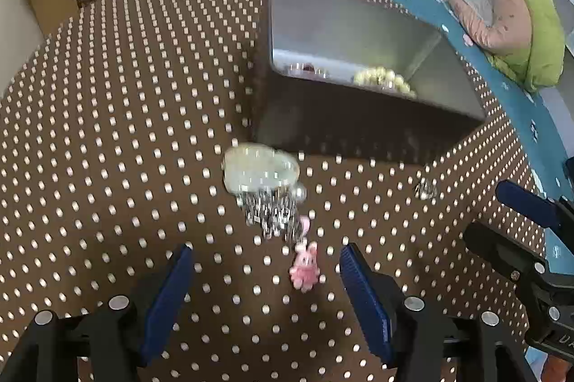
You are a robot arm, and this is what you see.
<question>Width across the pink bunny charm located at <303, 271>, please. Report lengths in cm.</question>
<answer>About 1.5 centimetres across.</answer>
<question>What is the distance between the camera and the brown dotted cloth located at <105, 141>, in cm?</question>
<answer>About 15.6 centimetres.</answer>
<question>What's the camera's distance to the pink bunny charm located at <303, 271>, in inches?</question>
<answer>Roughly 5.6 inches.</answer>
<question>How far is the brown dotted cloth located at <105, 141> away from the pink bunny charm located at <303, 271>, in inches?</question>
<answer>Around 5.7 inches.</answer>
